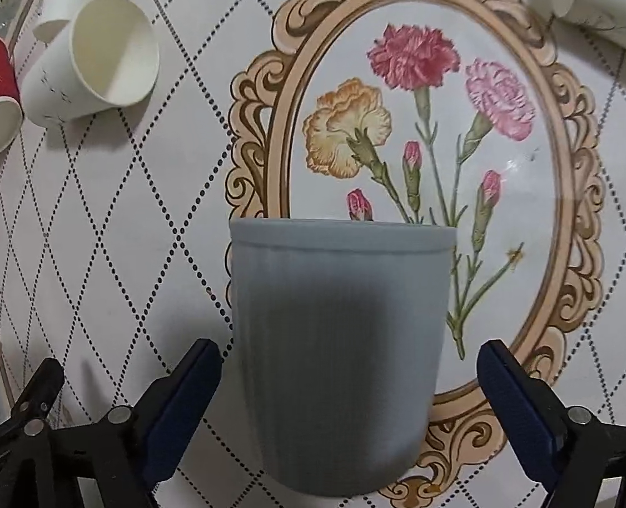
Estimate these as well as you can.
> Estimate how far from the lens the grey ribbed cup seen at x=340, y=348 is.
About 3.6 inches.
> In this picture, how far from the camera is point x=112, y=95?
About 6.5 inches.
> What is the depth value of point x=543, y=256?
About 6.1 inches.
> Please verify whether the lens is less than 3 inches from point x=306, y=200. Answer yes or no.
No.
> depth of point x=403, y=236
About 3.5 inches.
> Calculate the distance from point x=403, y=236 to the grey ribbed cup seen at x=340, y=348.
About 1.4 inches.
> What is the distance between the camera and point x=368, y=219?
About 6.7 inches.
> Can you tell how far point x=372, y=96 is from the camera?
About 6.5 inches.
